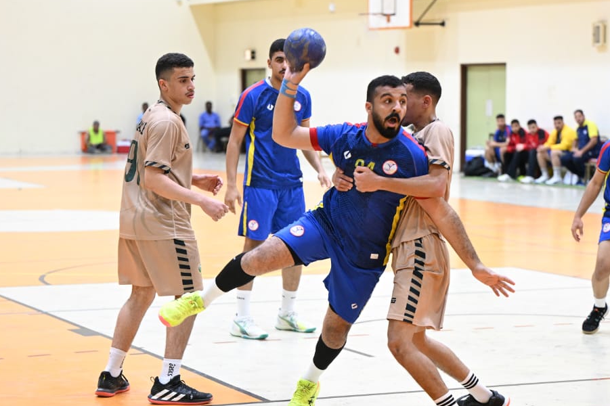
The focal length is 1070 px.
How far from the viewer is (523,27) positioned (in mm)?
25975

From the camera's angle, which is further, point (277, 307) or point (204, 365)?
point (277, 307)

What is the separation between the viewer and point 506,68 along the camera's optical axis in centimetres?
2686

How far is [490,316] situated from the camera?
9.04 meters

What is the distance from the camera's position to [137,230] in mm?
6352

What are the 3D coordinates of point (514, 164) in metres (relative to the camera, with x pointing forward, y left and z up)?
(25.43, -5.01, 0.93)

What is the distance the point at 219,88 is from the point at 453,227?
3441 cm

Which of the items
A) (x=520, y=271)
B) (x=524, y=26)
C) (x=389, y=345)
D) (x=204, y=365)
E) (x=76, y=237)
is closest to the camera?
(x=389, y=345)

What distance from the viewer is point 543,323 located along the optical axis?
8700 mm

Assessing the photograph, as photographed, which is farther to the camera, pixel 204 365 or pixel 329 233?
pixel 204 365

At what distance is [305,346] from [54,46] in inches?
1215

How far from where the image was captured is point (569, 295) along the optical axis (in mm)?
10090

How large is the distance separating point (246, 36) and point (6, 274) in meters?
26.8

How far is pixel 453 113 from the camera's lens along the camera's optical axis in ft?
94.1

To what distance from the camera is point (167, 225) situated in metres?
6.36

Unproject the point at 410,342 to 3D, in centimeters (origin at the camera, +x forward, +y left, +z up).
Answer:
(559, -55, -73)

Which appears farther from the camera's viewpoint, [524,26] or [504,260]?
[524,26]

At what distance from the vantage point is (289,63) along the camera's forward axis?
5.59 meters

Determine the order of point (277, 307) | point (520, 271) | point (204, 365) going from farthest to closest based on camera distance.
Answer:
1. point (520, 271)
2. point (277, 307)
3. point (204, 365)

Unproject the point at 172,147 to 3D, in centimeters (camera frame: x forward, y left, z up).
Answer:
(624, 76, 32)

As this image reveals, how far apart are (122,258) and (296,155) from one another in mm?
2579

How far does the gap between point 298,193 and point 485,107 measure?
1992cm

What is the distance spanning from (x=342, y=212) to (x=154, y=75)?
33.8 meters
